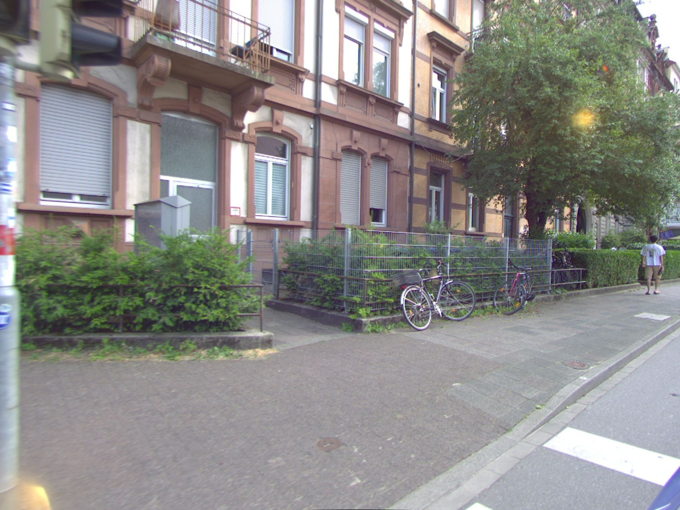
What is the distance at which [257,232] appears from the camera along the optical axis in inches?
394

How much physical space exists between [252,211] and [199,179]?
135cm

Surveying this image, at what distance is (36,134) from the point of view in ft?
23.8

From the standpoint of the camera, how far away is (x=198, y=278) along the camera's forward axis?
5313 millimetres

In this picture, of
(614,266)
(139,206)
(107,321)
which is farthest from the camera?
(614,266)

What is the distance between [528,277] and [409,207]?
561 centimetres

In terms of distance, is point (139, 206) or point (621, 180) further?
point (621, 180)

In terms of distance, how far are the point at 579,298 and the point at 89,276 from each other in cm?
1046

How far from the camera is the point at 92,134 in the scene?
7964mm

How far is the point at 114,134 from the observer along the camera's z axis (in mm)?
8057

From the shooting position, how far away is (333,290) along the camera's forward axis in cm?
709

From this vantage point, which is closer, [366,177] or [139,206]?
[139,206]

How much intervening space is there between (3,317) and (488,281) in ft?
25.2

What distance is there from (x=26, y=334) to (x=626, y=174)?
1212 cm

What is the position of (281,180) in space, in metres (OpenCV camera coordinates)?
(-1.48, -1.83, 10.86)

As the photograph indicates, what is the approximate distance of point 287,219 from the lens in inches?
416

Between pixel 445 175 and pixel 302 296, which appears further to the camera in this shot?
pixel 445 175

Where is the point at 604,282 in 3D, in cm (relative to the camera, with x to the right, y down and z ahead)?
(797, 80, 1235)

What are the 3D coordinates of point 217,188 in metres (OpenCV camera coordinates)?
(-2.74, -1.45, 9.61)

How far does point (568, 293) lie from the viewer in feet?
34.8

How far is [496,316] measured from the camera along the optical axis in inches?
305

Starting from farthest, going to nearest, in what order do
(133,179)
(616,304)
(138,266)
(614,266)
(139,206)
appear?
1. (614,266)
2. (616,304)
3. (133,179)
4. (139,206)
5. (138,266)

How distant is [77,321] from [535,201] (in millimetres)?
11287
